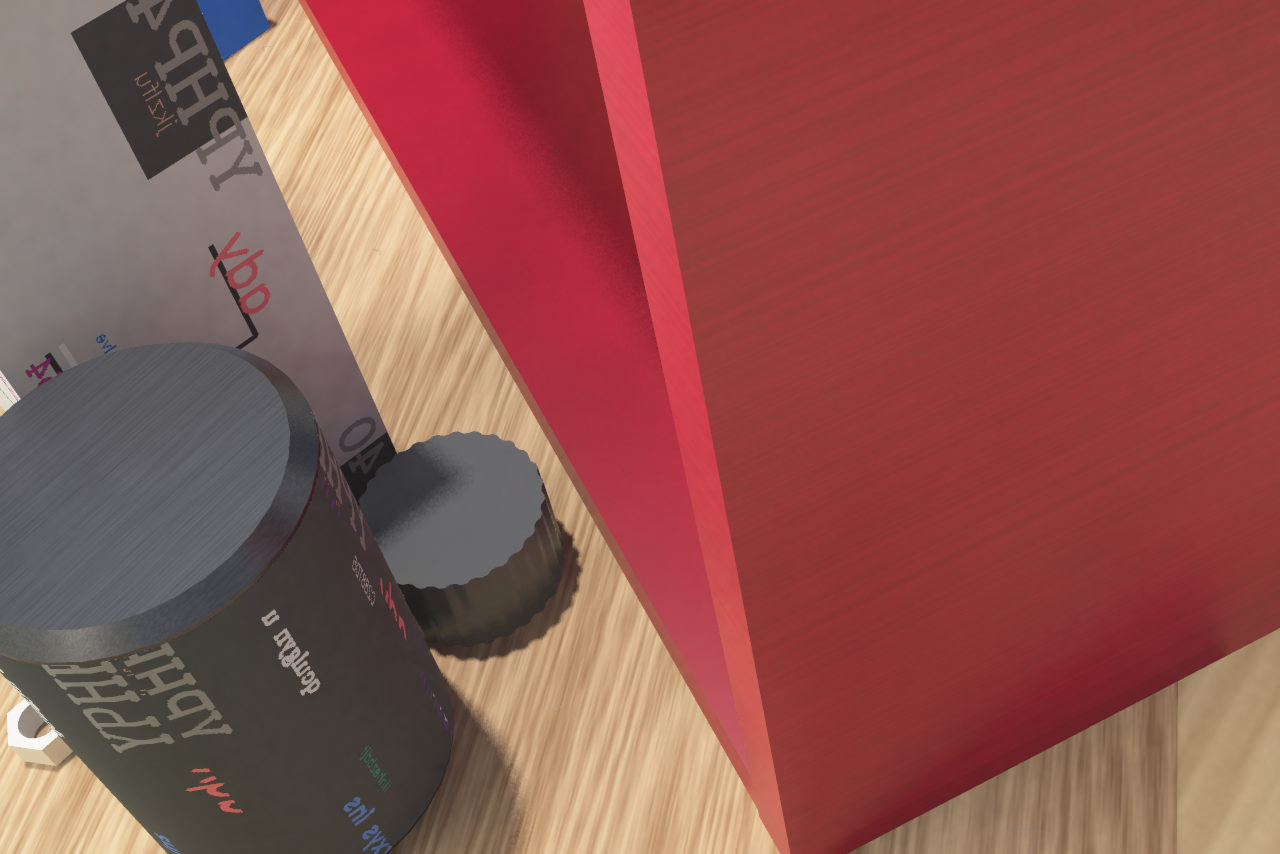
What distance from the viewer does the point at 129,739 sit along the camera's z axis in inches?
11.17

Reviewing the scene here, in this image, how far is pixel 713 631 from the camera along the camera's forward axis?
35.2 cm

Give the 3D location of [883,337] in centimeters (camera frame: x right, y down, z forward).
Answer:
(3.4, -1.2, 21.5)

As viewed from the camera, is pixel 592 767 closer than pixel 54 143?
No

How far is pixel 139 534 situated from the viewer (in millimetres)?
273

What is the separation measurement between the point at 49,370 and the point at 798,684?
167mm

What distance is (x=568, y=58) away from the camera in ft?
1.630

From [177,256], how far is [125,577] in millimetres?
86

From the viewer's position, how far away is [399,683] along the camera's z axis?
324mm

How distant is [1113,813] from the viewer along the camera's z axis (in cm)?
32.7

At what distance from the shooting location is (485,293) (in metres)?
0.434

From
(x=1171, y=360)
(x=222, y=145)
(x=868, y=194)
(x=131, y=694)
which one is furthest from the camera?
(x=222, y=145)

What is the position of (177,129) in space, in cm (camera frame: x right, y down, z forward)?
(-9.3, -6.0, 31.0)

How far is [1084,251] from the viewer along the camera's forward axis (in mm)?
221

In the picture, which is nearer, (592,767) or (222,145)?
(222,145)

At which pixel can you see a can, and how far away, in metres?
(212, 609), 0.265 metres

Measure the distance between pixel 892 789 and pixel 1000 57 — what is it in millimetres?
178

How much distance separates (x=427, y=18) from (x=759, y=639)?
1.090ft
